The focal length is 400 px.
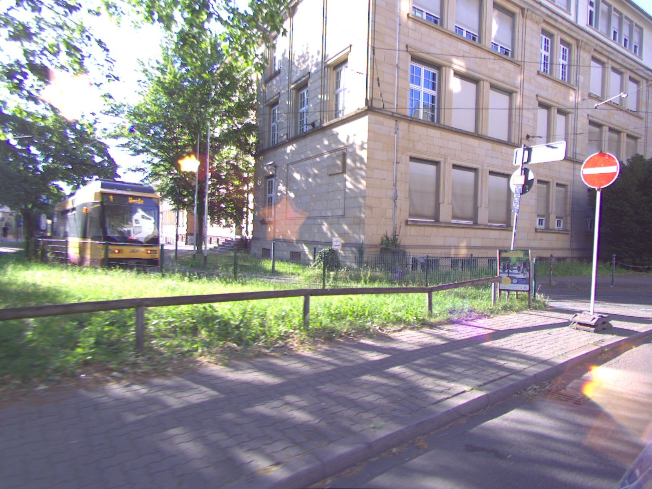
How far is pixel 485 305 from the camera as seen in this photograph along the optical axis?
8.02m

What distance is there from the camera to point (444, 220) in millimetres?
17325

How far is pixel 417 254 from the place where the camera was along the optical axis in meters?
16.5

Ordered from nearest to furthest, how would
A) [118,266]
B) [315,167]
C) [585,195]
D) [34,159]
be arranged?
[118,266] < [315,167] < [585,195] < [34,159]

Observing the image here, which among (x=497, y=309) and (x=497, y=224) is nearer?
(x=497, y=309)

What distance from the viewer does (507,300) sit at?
8.82 m

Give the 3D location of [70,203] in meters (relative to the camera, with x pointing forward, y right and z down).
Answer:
(18.03, -11.11, -1.74)

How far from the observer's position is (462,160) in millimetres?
17833

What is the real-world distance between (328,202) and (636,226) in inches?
621

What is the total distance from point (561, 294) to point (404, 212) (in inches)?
251

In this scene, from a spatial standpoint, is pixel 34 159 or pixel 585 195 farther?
pixel 34 159

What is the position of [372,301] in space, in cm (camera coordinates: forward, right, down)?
(775, 89, 106)

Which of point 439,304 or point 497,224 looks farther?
point 497,224

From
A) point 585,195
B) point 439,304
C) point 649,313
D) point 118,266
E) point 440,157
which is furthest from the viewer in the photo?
point 585,195

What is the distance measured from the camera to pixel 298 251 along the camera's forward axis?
1972cm

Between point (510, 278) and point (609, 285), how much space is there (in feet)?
23.7

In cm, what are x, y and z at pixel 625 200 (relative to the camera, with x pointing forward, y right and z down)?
(1998, 1522, -214)

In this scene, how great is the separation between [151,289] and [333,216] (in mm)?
9880

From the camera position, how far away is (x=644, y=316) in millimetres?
8003

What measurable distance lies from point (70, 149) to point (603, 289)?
130 ft

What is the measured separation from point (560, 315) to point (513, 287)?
3.90ft

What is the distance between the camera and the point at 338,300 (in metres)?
7.36

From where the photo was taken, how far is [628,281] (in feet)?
48.1
